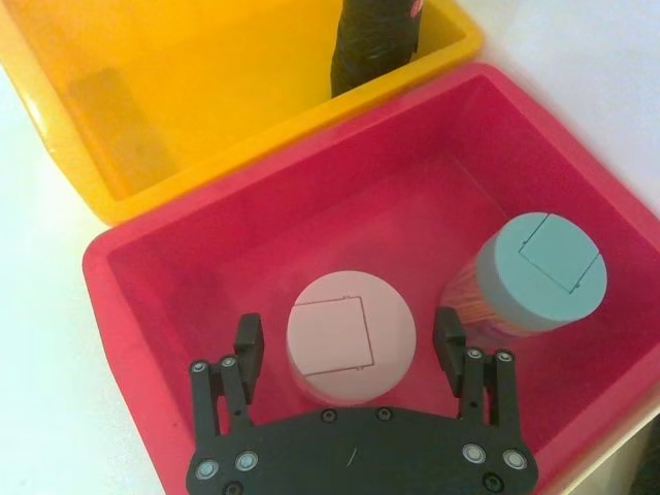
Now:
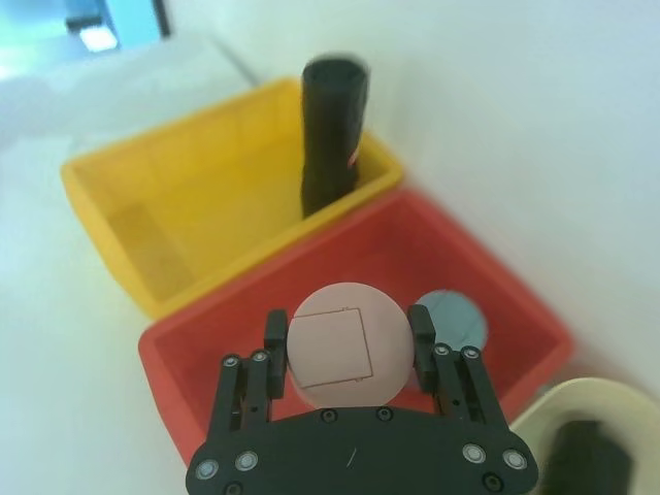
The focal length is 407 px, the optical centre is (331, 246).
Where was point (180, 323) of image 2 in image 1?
[147, 232]
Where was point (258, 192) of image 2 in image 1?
[272, 65]
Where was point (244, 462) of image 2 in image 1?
on the gripper
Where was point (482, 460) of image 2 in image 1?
on the gripper
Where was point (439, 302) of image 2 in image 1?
[536, 231]
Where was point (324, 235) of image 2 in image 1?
[364, 121]
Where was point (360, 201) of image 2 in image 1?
[419, 76]
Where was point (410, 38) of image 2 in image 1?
out of view
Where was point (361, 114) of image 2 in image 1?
out of view
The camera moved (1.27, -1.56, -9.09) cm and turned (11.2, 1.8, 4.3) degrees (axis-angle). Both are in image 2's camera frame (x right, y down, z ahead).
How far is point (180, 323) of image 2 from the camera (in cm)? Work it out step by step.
Same point in image 1: (147, 232)
Lens distortion: small
Corrected for the turn = (147, 232) rotated by (-11.2, -1.8, -4.3) degrees = (131, 327)
Shift in x = 131 − 180 = -49 px
Pixels from centre = 131 − 331 = -200 px
Depth = (focal length × move right − pixels from centre × move ahead) ÷ shift = (407 × 1.27 − (-200) × (-9.09)) ÷ (-49) = (516.89 − 1818) ÷ (-49) = -1301.11 ÷ (-49) = 26.6 cm
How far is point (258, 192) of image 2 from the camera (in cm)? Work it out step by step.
Same point in image 1: (272, 65)
Lens distortion: small
Corrected for the turn = (272, 65) rotated by (-11.2, -1.8, -4.3) degrees = (253, 158)
Shift in y = 158 − 192 = -34 px
Pixels from centre = 158 − 246 = -88 px
Depth = (focal length × move down − pixels from centre × move ahead) ÷ shift = (407 × (-1.56) − (-88) × (-9.09)) ÷ (-34) = (-634.92 − 799.92) ÷ (-34) = -1434.84 ÷ (-34) = 42.2 cm
